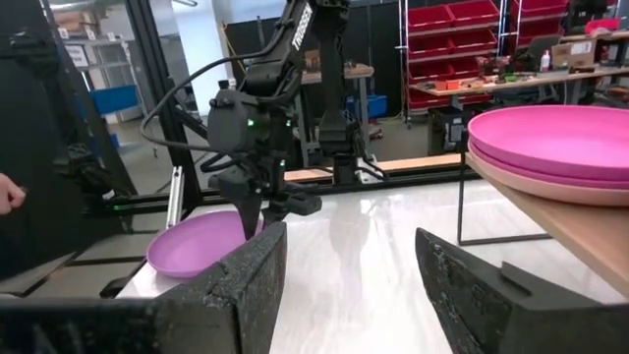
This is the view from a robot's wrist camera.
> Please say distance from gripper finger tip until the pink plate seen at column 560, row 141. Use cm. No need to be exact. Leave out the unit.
34
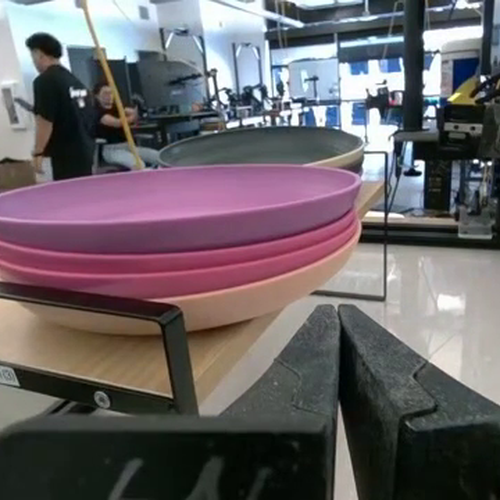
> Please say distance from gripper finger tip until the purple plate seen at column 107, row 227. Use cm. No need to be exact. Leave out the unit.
10
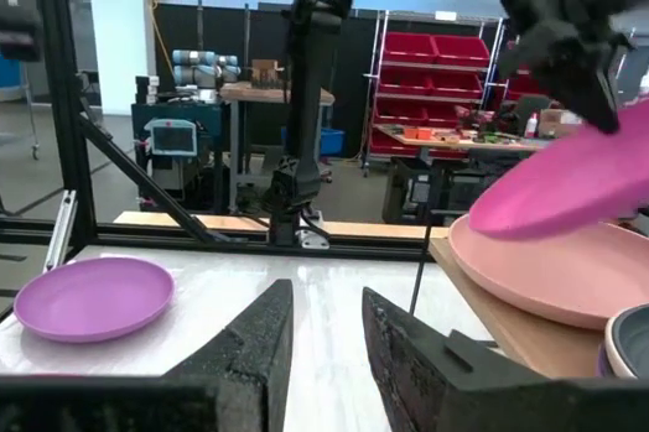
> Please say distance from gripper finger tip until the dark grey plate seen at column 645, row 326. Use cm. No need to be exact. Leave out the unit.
25
